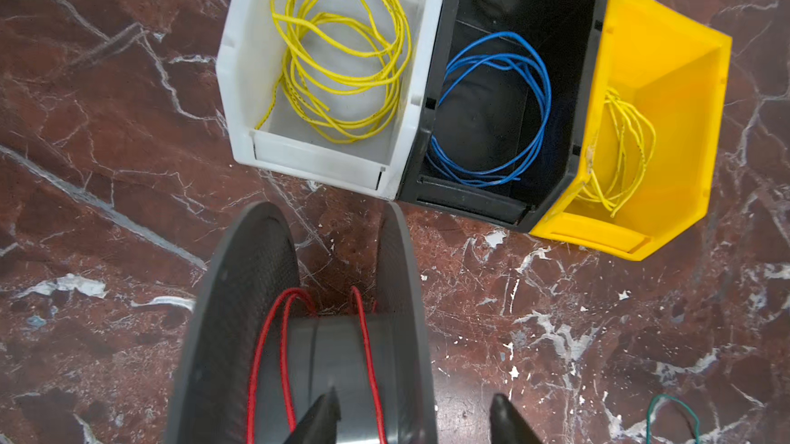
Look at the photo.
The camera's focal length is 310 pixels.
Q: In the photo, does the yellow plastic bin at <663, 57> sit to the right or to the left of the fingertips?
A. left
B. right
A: B.
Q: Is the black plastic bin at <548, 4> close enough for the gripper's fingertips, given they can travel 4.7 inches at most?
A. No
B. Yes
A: A.
